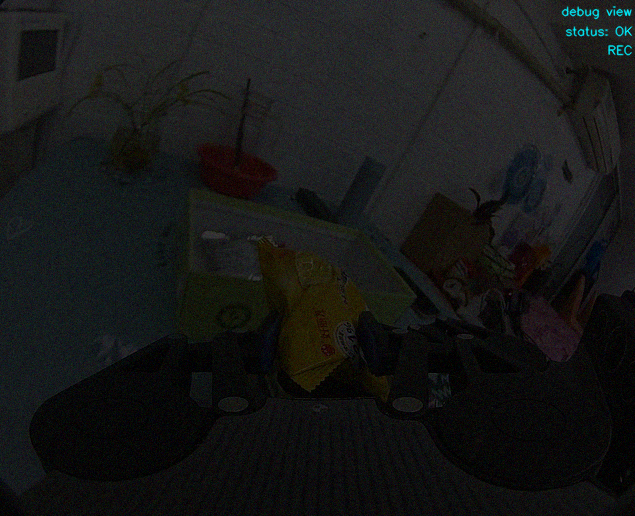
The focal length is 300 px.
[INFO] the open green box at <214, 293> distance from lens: 0.243 meters
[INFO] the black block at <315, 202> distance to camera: 0.707 meters
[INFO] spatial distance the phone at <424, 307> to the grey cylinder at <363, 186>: 0.324 meters
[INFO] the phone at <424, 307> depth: 0.557 meters
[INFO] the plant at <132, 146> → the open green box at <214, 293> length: 0.411 meters
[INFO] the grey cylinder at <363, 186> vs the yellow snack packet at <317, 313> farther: the grey cylinder
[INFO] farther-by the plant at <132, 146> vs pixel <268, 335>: 0.341 meters
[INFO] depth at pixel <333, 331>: 0.120 meters
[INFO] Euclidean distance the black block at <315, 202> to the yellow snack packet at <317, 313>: 0.597 meters
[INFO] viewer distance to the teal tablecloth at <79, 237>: 0.281 meters
